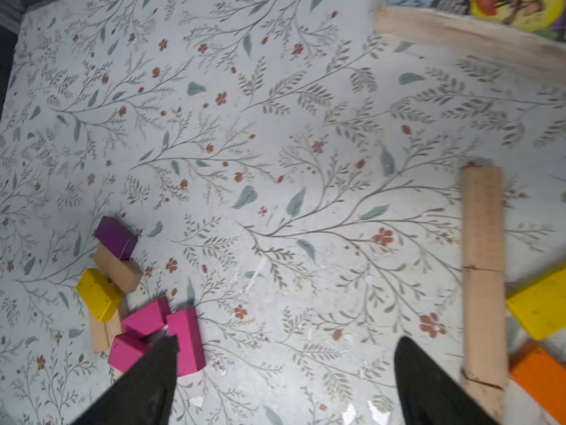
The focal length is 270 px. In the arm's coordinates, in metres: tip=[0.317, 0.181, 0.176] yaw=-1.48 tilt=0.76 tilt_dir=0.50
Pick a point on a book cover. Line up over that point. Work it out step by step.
Book cover: at (537, 2)
Going straight down, the gripper lands at: (352, 298)
Error right in the image: about 0.154 m
Error up in the image: about 0.213 m
Image right, in the arm's axes = (cos(yaw), sin(yaw)) = (cos(-1.48), sin(-1.48)) = (0.091, -0.996)
Image up, in the arm's axes = (-sin(yaw), cos(yaw)) = (0.996, 0.091)
Move = error right * image right + error up * image up = 0.154 * (0.091, -0.996) + 0.213 * (0.996, 0.091) = (0.226, -0.134) m
Goal = tip + move = (0.317, 0.181) + (0.226, -0.134) = (0.543, 0.047) m
Length of the move = sqrt(0.226^2 + (-0.134)^2) = 0.263 m
Lined up already (within 0.02 m)? 0.263 >= 0.02, so no
